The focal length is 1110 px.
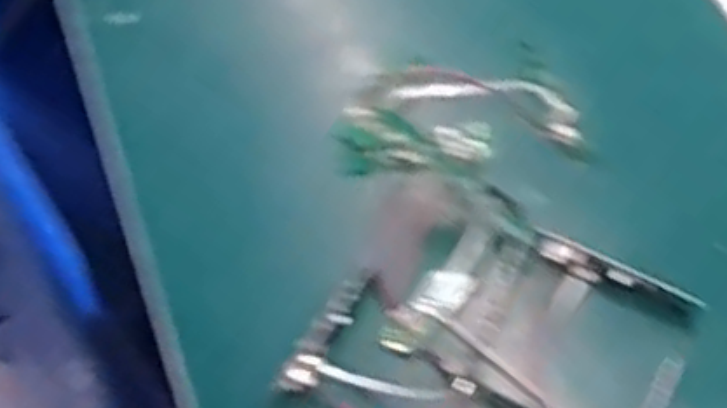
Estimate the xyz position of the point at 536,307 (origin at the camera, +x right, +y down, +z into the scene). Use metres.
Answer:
(0.083, 0.050, 0.529)

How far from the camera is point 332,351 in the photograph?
52.4 cm

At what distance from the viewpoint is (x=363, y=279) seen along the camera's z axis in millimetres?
530

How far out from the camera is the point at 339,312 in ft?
1.708

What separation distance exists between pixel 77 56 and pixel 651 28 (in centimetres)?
33.9

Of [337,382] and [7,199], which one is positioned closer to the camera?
[337,382]

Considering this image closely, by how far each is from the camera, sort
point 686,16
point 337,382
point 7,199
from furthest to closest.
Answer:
1. point 7,199
2. point 686,16
3. point 337,382

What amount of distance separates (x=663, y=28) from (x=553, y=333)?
21.7 centimetres

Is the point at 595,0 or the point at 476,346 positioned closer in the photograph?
the point at 476,346

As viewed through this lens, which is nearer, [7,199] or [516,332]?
[516,332]

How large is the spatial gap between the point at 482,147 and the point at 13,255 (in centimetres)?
74.3

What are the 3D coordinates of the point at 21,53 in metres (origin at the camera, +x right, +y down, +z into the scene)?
(-0.344, -0.152, 1.125)

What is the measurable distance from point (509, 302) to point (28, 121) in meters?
0.748

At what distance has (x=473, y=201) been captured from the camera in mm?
542

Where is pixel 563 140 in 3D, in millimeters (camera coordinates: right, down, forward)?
(105, -33, 577)

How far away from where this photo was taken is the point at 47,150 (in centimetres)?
114.8

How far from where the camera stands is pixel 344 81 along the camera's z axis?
673 mm

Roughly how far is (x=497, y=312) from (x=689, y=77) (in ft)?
0.634

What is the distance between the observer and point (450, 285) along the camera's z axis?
1.745 feet

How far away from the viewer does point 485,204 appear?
1.776ft

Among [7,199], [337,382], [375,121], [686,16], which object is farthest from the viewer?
[7,199]

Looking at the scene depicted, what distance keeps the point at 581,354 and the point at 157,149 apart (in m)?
0.290

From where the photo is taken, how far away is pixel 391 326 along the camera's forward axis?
526 millimetres
